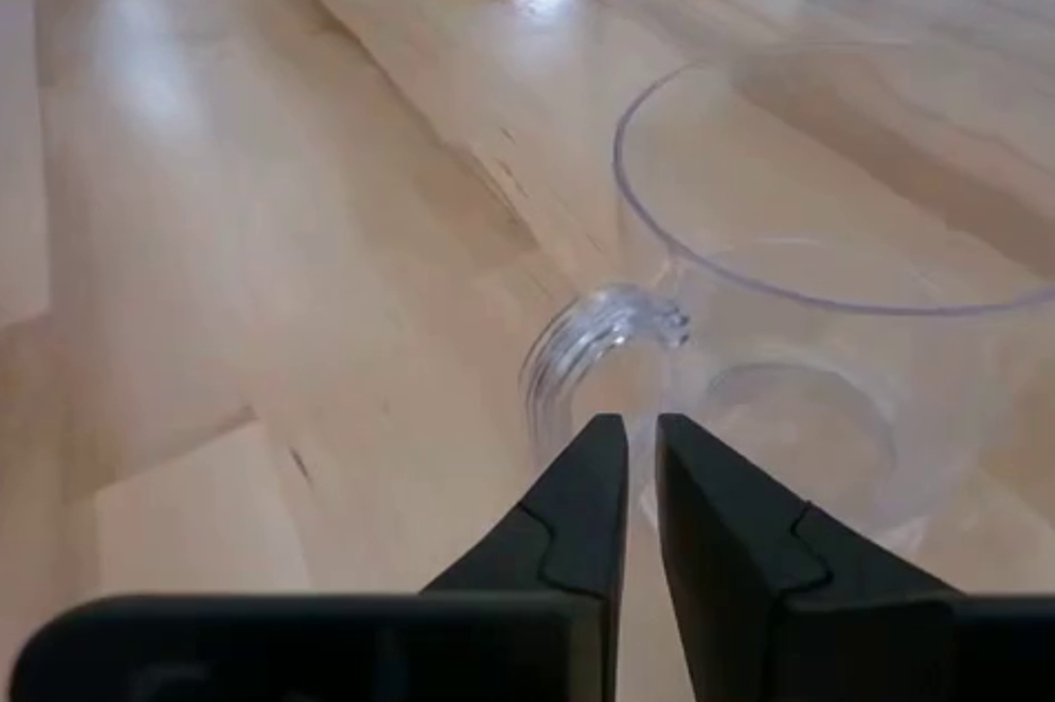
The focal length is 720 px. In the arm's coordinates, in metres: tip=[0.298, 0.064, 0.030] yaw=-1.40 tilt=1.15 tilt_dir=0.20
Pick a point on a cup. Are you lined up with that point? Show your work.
Cup: at (885, 203)
Going straight down, the gripper lands at: (650, 587)
Gap right in the image ≈ 0.083 m
Gap up in the image ≈ 0.123 m
Image right, in the arm's axes = (cos(yaw), sin(yaw)) = (cos(-1.40), sin(-1.40)) = (0.170, -0.985)
Image up, in the arm's axes = (-sin(yaw), cos(yaw)) = (0.985, 0.170)
Move = gap right × image right + gap up × image up = 0.083 × (0.170, -0.985) + 0.123 × (0.985, 0.170) = (0.135, -0.061) m
Target = tip + move = (0.298, 0.064) + (0.135, -0.061) = (0.433, 0.003) m
Length of the move = √(0.135² + (-0.061)²) = 0.148 m
Lined up (within 0.02 m)? 0.148 ≥ 0.02, so no
